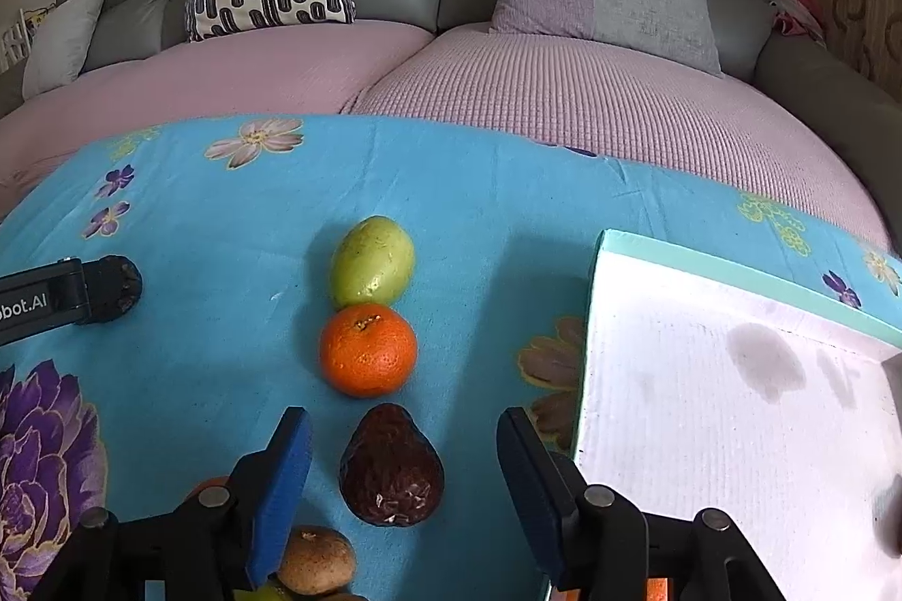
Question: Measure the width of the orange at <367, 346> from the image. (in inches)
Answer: 1.4 in

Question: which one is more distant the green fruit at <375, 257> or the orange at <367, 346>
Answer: The green fruit

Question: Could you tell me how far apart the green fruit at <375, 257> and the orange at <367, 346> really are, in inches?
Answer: 1.8 in

